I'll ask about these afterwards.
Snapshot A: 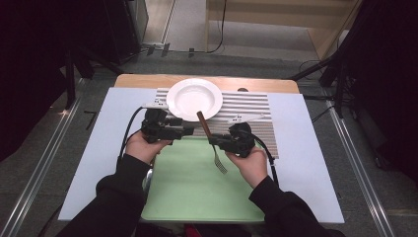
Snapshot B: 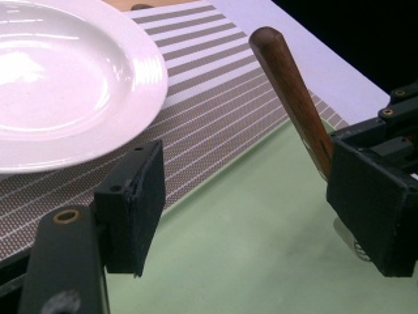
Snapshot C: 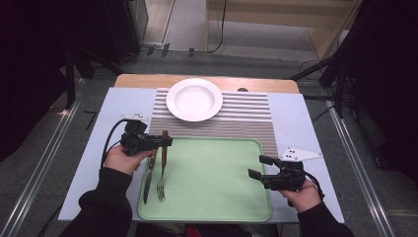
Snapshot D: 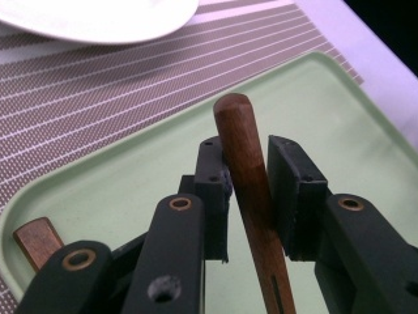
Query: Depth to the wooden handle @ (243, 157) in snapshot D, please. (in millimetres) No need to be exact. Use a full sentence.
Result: The estimated depth of the wooden handle @ (243, 157) in snapshot D from the camera is 85 millimeters.
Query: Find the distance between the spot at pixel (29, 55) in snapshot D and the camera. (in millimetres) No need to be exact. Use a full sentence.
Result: From where the picture was taken, the spot at pixel (29, 55) in snapshot D is about 200 millimeters away.
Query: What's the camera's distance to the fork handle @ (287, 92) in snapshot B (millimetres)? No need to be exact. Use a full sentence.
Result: Measured from the camera, the fork handle @ (287, 92) in snapshot B is 118 millimeters away.
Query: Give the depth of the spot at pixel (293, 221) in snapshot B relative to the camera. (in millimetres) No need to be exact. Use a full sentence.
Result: As far as I can tell, the spot at pixel (293, 221) in snapshot B is 254 millimeters from the camera.
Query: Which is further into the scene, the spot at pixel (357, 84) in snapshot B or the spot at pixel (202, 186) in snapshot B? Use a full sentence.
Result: When the spot at pixel (357, 84) in snapshot B and the spot at pixel (202, 186) in snapshot B are compared by camera distance, the farther is the spot at pixel (357, 84) in snapshot B.
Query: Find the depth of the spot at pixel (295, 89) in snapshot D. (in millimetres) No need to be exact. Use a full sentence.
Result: From where the picture was taken, the spot at pixel (295, 89) in snapshot D is about 307 millimeters away.
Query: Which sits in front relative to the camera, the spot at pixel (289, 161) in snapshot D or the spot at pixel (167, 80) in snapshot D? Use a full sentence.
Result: Of the spot at pixel (289, 161) in snapshot D and the spot at pixel (167, 80) in snapshot D, the camera is closer to the spot at pixel (289, 161) in snapshot D.
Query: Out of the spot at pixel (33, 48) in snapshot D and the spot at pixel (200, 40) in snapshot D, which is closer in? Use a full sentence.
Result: Looking at the spot at pixel (33, 48) in snapshot D and the spot at pixel (200, 40) in snapshot D, the camera sits closer to the spot at pixel (33, 48) in snapshot D.
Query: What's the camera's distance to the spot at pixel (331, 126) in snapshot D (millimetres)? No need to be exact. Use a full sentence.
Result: Looking through the camera, the spot at pixel (331, 126) in snapshot D is about 304 millimeters away.
